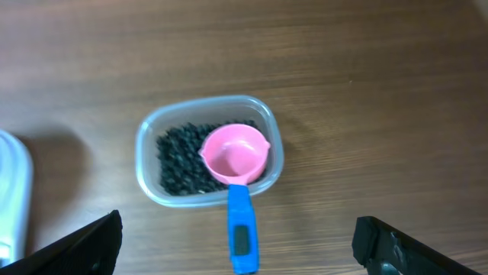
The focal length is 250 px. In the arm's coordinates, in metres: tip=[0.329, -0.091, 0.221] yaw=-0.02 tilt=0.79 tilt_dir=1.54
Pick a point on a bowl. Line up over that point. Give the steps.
Bowl: at (212, 110)
Going straight down, the gripper lands at: (239, 228)
Gap right in the image ≈ -0.035 m
Gap up in the image ≈ 0.135 m
Image right, in the arm's axes = (cos(yaw), sin(yaw)) = (cos(-0.02), sin(-0.02)) = (1.000, -0.020)
Image up, in the arm's axes = (-sin(yaw), cos(yaw)) = (0.020, 1.000)
Move = gap right × image right + gap up × image up = -0.035 × (1.000, -0.020) + 0.135 × (0.020, 1.000) = (-0.032, 0.136) m
Goal = tip + move = (0.329, -0.091) + (-0.032, 0.136) = (0.297, 0.045) m
Length of the move = √((-0.032)² + 0.136²) = 0.140 m
Lined up to begin with (within 0.02 m)? 0.140 ≥ 0.02, so no
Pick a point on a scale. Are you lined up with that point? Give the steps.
Scale: at (16, 161)
Going straight down, the gripper lands at: (239, 228)
Gap right in the image ≈ -0.295 m
Gap up in the image ≈ 0.079 m
Image right, in the arm's axes = (cos(yaw), sin(yaw)) = (cos(-0.02), sin(-0.02)) = (1.000, -0.020)
Image up, in the arm's axes = (-sin(yaw), cos(yaw)) = (0.020, 1.000)
Move = gap right × image right + gap up × image up = -0.295 × (1.000, -0.020) + 0.079 × (0.020, 1.000) = (-0.293, 0.085) m
Goal = tip + move = (0.329, -0.091) + (-0.293, 0.085) = (0.036, -0.006) m
Length of the move = √((-0.293)² + 0.085²) = 0.305 m
Lined up (within 0.02 m)? 0.305 ≥ 0.02, so no
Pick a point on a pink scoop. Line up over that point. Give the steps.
Pink scoop: at (236, 146)
Going straight down, the gripper lands at: (239, 228)
Gap right in the image ≈ -0.005 m
Gap up in the image ≈ 0.098 m
Image right, in the arm's axes = (cos(yaw), sin(yaw)) = (cos(-0.02), sin(-0.02)) = (1.000, -0.020)
Image up, in the arm's axes = (-sin(yaw), cos(yaw)) = (0.020, 1.000)
Move = gap right × image right + gap up × image up = -0.005 × (1.000, -0.020) + 0.098 × (0.020, 1.000) = (-0.003, 0.098) m
Goal = tip + move = (0.329, -0.091) + (-0.003, 0.098) = (0.326, 0.007) m
Length of the move = √((-0.003)² + 0.098²) = 0.098 m
Lined up to begin with (within 0.02 m)? 0.098 ≥ 0.02, so no
